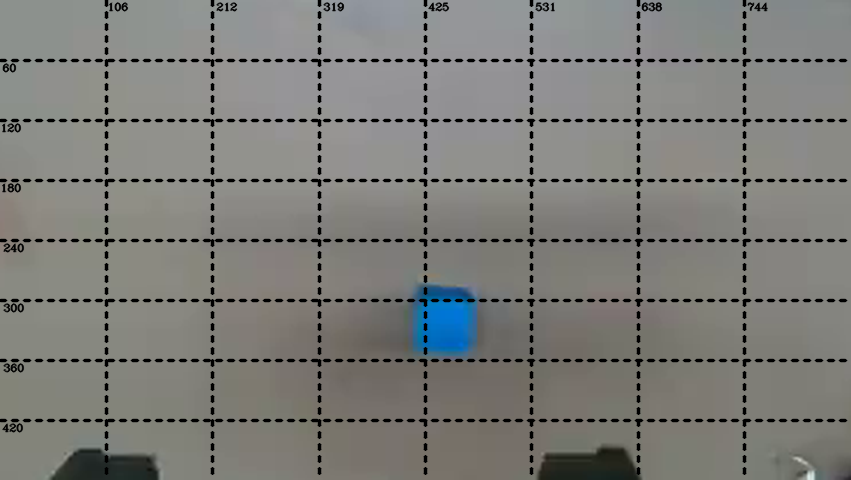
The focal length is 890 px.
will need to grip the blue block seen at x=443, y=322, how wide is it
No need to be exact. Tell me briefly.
The blue block seen at x=443, y=322 has a width of 4 centimeters.
